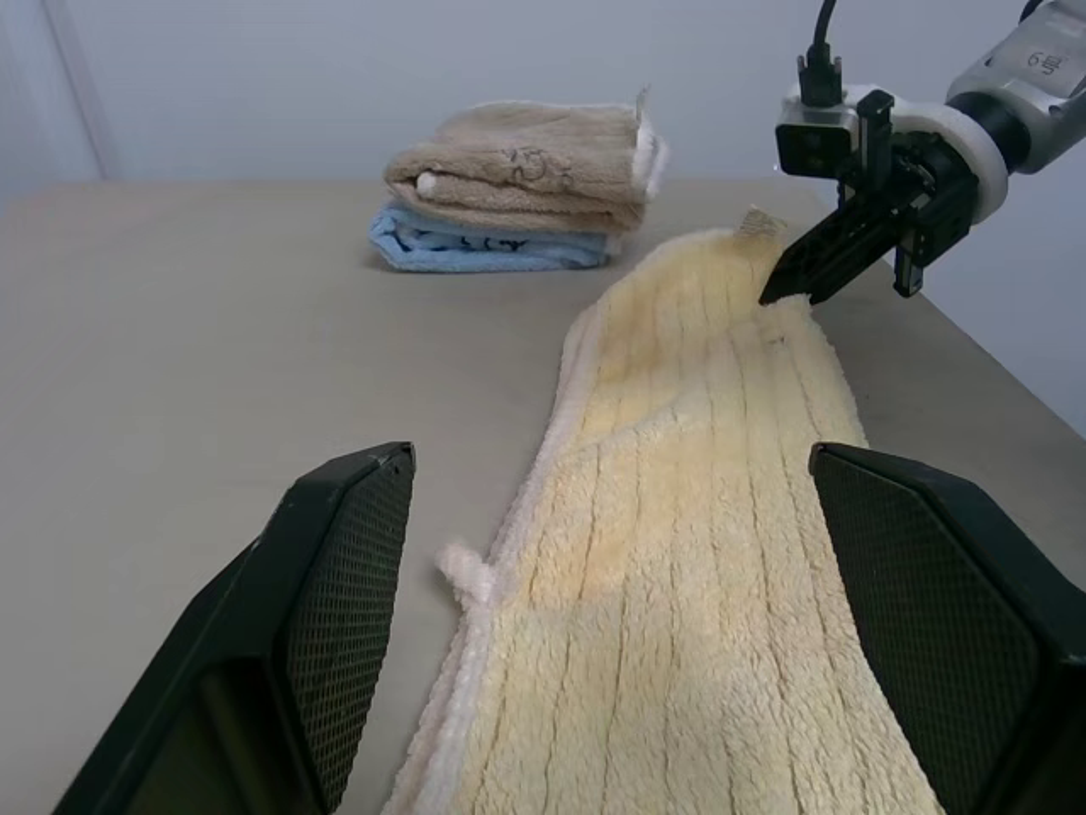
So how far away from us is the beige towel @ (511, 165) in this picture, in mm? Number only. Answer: 364
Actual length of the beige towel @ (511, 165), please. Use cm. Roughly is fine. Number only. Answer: 15
